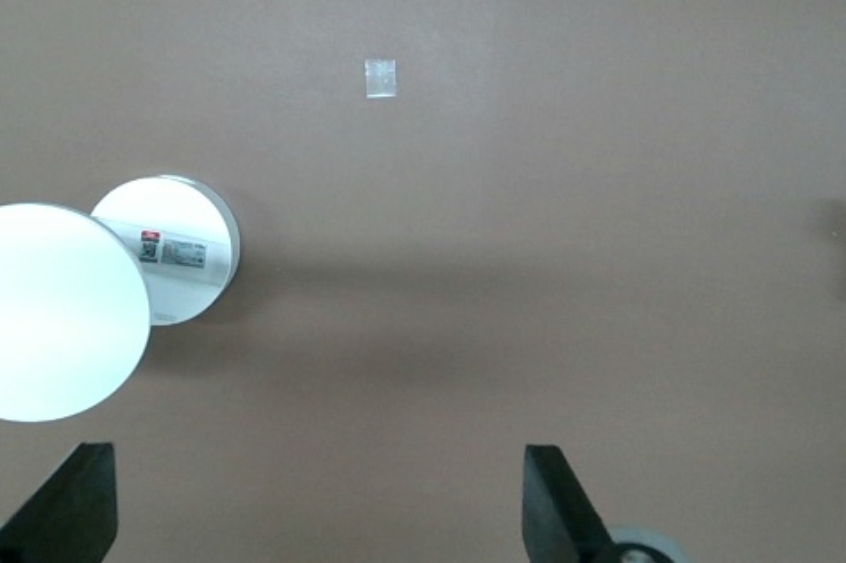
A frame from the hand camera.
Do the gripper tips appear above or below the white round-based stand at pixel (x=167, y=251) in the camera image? below
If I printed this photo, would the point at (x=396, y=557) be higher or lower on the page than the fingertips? lower
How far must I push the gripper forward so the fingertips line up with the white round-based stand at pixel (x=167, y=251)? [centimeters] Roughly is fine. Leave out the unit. 38
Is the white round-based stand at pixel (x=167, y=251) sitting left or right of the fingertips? left
